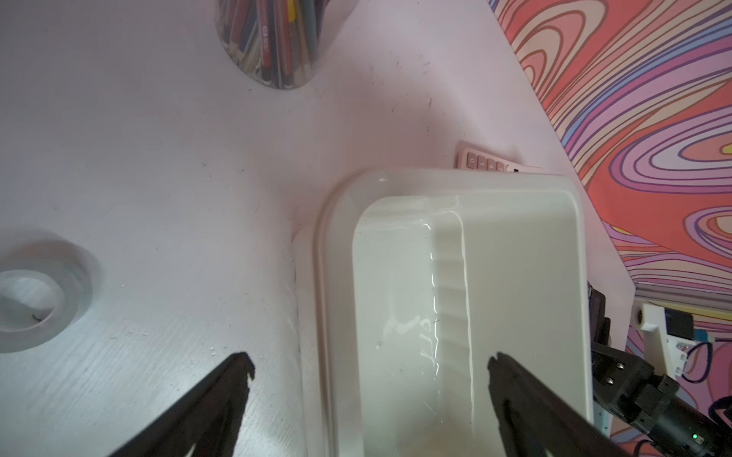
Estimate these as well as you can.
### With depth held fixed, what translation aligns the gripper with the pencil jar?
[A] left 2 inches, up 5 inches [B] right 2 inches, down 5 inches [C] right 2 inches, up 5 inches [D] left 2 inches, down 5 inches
[A] left 2 inches, up 5 inches

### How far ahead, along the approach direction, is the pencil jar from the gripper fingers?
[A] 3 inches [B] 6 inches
[B] 6 inches

